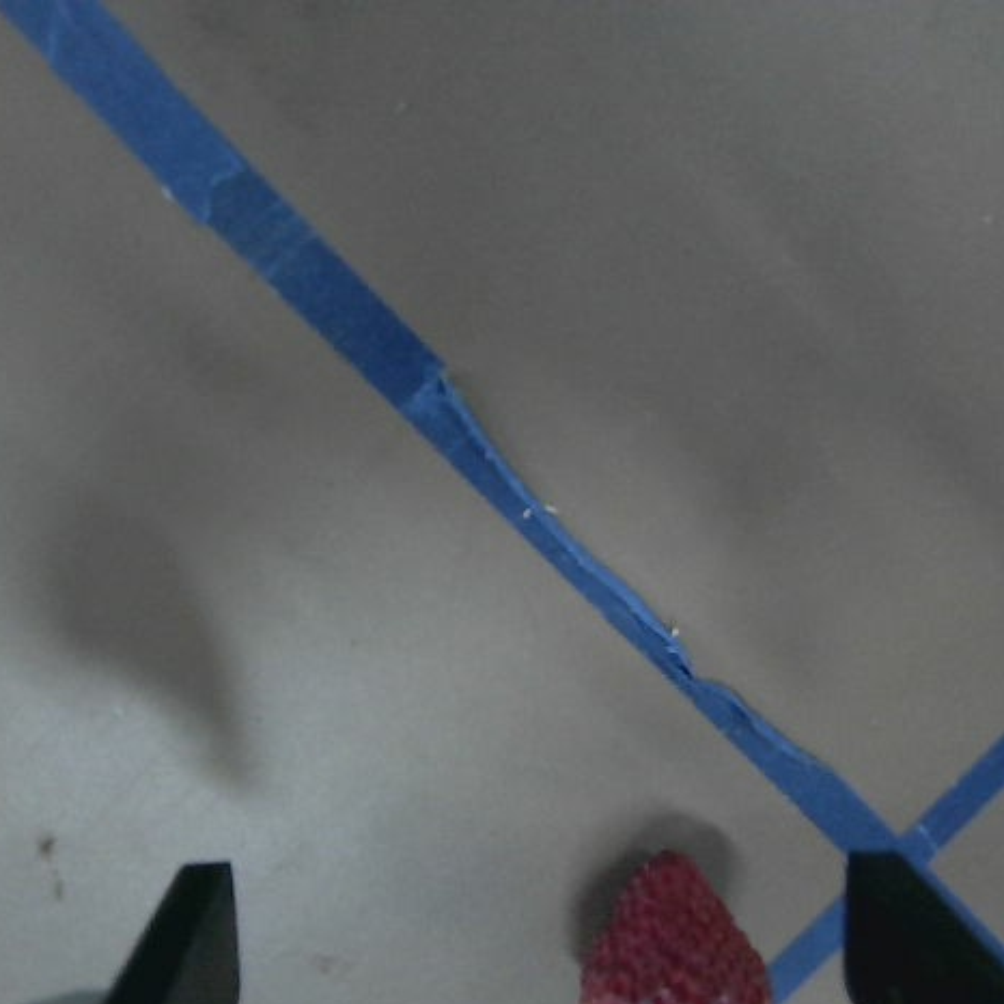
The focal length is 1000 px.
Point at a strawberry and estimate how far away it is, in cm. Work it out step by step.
Location: (673, 968)
Edges: (595, 942), (748, 942)
Apparent size = 748 - 595 = 153 px
Real size ≈ 2.6 cm
Distance from the camera = focal length * real size / apparent size = 1000 * 2.6 / 153 = 17.0 cm
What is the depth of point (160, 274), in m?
0.14
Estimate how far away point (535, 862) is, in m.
0.18
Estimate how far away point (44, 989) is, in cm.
16.4
